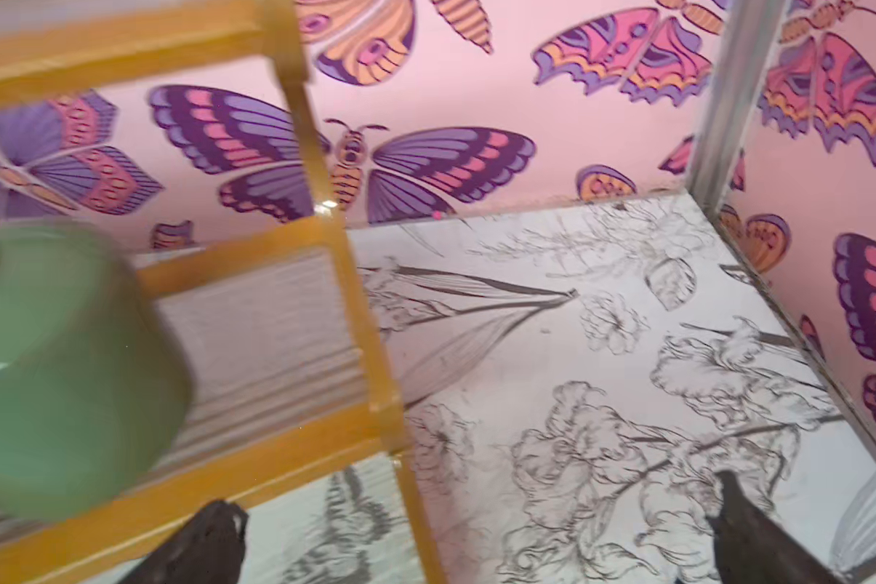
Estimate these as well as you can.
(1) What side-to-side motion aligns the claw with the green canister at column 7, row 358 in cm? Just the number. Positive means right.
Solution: -13.1
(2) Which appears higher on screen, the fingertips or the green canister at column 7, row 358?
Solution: the green canister at column 7, row 358
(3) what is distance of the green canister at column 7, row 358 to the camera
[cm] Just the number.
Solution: 13.6
